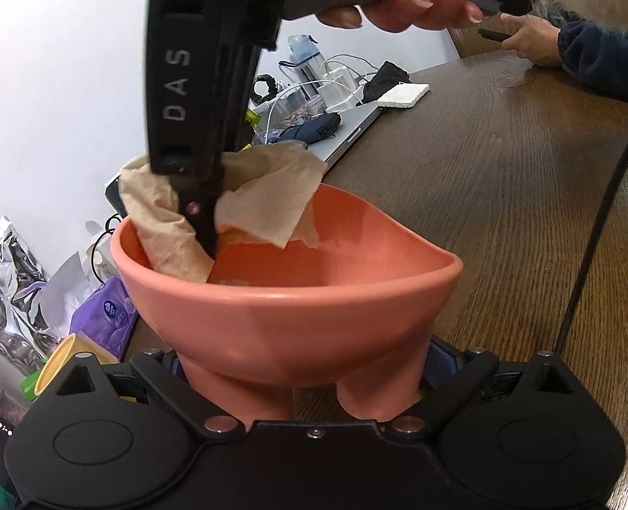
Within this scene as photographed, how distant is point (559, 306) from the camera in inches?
4.92

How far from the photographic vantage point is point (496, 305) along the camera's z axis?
0.15 metres

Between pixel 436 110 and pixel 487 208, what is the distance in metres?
0.28

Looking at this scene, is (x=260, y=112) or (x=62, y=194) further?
(x=260, y=112)

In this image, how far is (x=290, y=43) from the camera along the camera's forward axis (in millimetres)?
763

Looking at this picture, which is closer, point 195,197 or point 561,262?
point 195,197

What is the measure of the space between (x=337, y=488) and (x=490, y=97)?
0.48m

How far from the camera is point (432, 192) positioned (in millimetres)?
264

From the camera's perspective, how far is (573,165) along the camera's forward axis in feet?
0.60

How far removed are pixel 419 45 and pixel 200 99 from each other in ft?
5.04

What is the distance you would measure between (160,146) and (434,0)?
0.371ft

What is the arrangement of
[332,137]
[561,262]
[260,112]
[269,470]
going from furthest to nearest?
[260,112] > [332,137] > [561,262] > [269,470]

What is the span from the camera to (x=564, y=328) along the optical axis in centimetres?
11.3

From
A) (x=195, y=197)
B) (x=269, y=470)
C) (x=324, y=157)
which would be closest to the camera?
(x=269, y=470)

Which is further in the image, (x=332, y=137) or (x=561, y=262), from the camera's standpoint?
(x=332, y=137)

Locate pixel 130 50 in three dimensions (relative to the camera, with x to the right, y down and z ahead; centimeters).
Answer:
(-41.0, -45.6, 51.2)

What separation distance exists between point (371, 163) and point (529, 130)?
0.654 ft

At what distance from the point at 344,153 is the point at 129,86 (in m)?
0.49

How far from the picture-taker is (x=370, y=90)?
605 millimetres

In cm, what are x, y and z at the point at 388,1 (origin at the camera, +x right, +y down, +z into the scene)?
(2.8, -9.5, 8.9)

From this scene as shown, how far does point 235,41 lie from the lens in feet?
0.22

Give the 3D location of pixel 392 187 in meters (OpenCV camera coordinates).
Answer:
(0.079, -0.068, 0.309)

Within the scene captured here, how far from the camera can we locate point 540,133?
0.24 m
